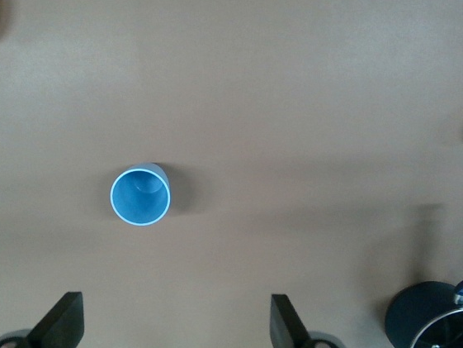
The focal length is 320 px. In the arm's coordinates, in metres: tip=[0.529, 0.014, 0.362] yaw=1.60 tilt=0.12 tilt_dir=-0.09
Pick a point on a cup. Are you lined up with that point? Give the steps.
Cup: pixel (141, 196)
Going straight down, the gripper lands at: (195, 169)
Error right in the picture ≈ -0.087 m
Error up in the picture ≈ -0.039 m
Picture right, in the arm's axes = (cos(yaw), sin(yaw)) = (cos(1.60), sin(1.60)) = (-0.029, 1.000)
Picture up, in the arm's axes = (-sin(yaw), cos(yaw)) = (-1.000, -0.029)
Move = error right × picture right + error up × picture up = -0.087 × (-0.029, 1.000) + (-0.039) × (-1.000, -0.029) = (0.042, -0.086) m
Goal = tip + move = (0.529, 0.014) + (0.042, -0.086) = (0.571, -0.072) m
Distance to move = √(0.042² + (-0.086)²) = 0.096 m
Lined up (within 0.02 m)? 0.096 ≥ 0.02, so no
